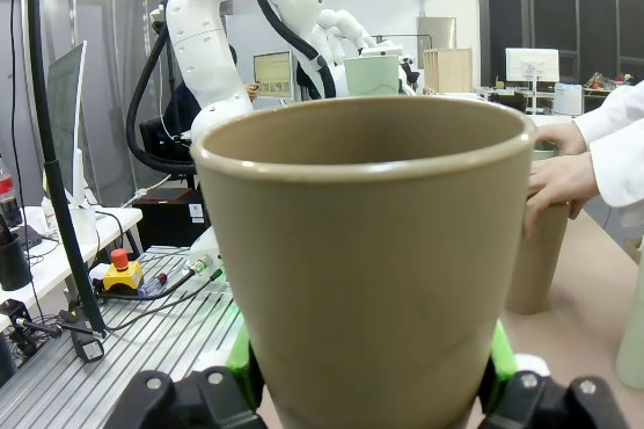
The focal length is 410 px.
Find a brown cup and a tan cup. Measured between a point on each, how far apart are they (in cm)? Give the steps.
Brown cup: at (536, 260), depth ≈ 47.7 cm
Tan cup: at (359, 210), depth ≈ 6.0 cm
Gap in the image plane ≈ 25.3 cm
Depth gap = 47.7 - 6.0 = 41.7 cm
Total distance = sqrt(gap in the image plane^2 + depth gap^2) = sqrt(25.3^2 + 41.7^2) = 48.8 cm
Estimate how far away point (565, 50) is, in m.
5.660
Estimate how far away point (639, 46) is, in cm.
544.6
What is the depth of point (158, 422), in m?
0.078
